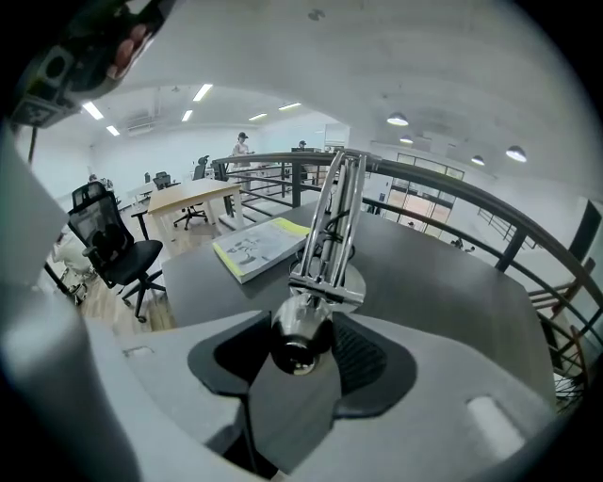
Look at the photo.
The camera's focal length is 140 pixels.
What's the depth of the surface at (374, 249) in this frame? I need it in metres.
0.416 m
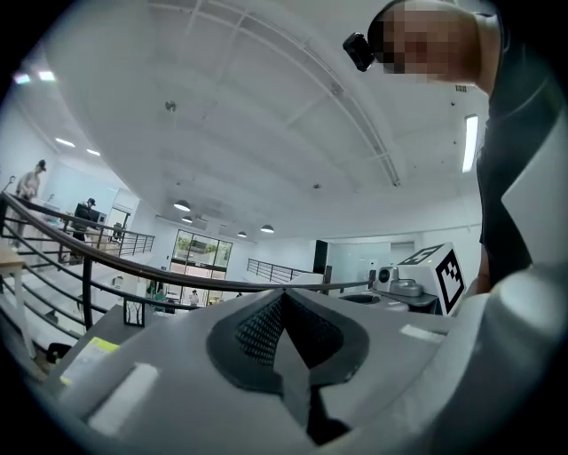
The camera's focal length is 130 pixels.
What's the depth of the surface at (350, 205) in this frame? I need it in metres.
3.855 m
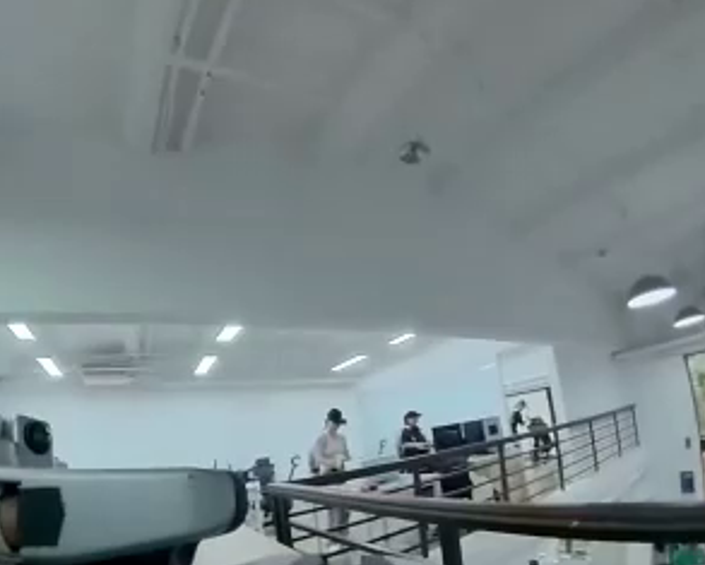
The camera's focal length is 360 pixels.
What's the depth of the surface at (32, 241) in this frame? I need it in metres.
1.854 m
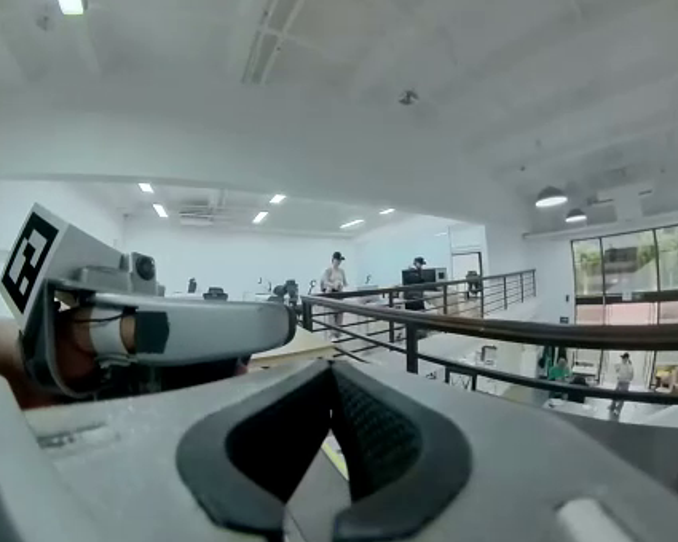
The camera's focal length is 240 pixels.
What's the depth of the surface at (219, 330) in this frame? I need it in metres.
0.101 m
